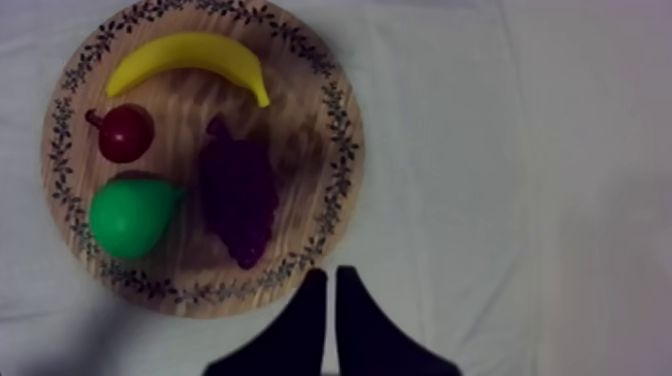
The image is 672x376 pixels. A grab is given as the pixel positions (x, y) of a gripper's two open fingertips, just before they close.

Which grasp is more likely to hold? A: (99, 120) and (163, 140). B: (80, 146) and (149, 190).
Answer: A

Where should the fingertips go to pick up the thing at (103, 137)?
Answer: [[93, 117], [165, 156]]

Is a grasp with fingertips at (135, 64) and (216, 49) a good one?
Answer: No

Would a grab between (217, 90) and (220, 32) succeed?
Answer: Yes

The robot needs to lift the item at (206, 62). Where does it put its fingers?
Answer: [[188, 81], [195, 28]]

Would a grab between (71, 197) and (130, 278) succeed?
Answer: No

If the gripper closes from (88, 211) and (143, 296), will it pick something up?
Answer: No

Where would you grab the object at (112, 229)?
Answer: [[105, 170], [161, 256]]

